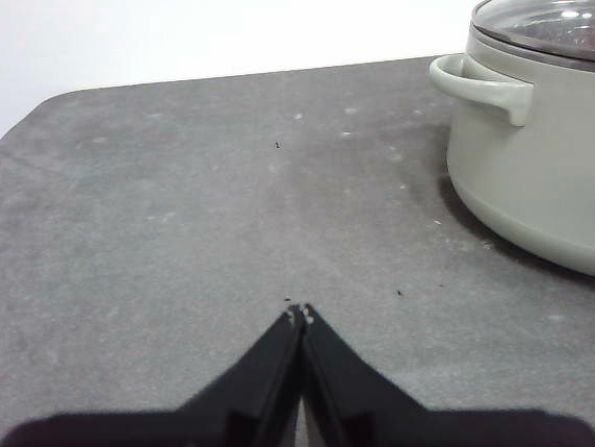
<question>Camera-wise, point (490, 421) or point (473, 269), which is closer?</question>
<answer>point (490, 421)</answer>
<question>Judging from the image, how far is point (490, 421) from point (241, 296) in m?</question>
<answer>0.265 m</answer>
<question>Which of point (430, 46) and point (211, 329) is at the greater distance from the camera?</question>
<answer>point (430, 46)</answer>
